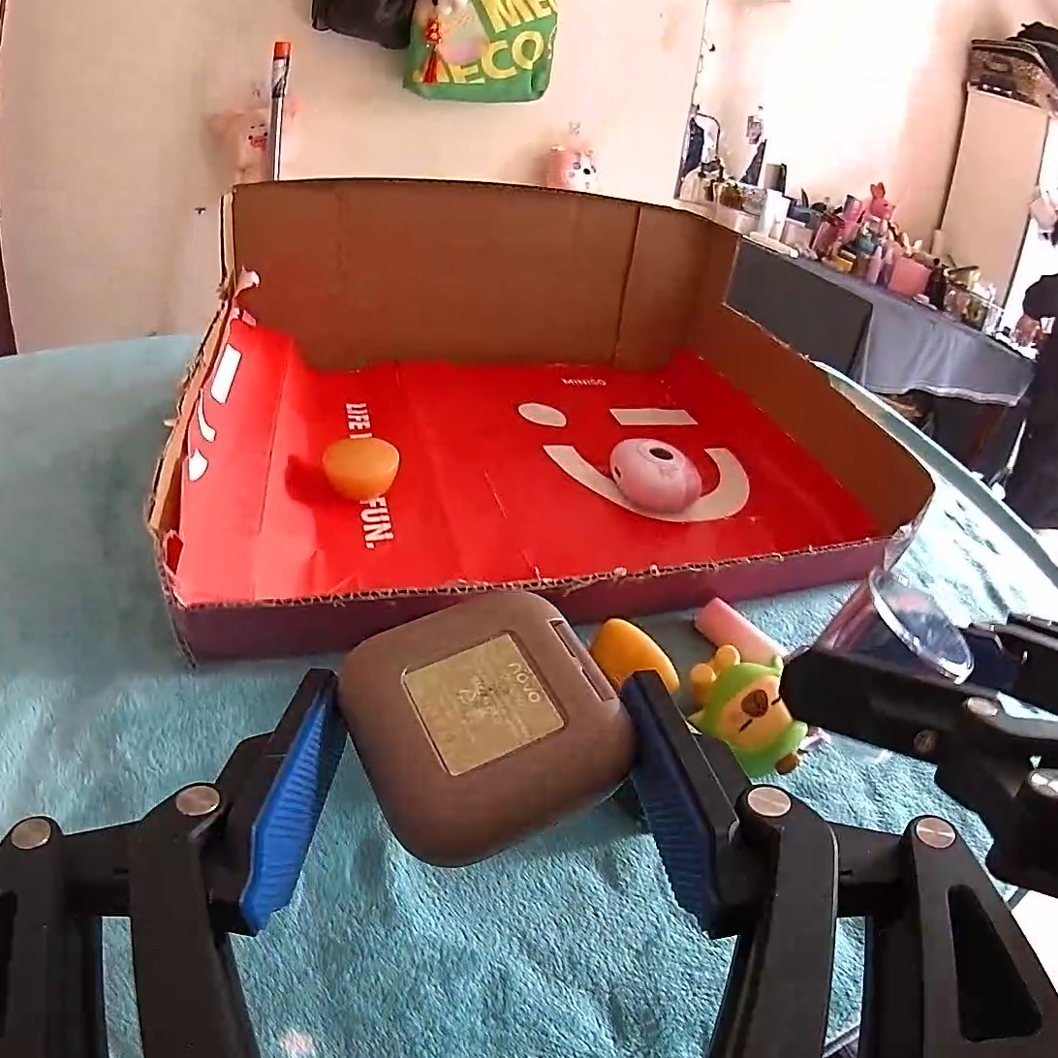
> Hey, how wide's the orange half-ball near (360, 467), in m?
Probably around 0.037 meters.
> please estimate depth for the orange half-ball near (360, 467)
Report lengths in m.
The camera is 0.284 meters from the orange half-ball near (360, 467).
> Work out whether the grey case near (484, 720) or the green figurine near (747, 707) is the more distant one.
That's the green figurine.
